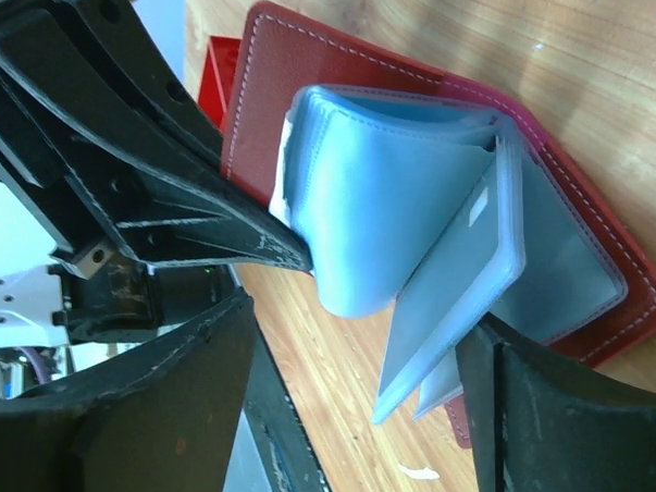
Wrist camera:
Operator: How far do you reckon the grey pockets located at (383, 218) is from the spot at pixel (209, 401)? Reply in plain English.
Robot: 6.8 centimetres or so.
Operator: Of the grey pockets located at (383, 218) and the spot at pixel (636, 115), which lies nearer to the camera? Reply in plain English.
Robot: The spot at pixel (636, 115), by the look of it.
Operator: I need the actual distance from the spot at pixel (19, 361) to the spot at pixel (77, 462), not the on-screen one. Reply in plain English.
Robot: I'd say 95.0 centimetres.
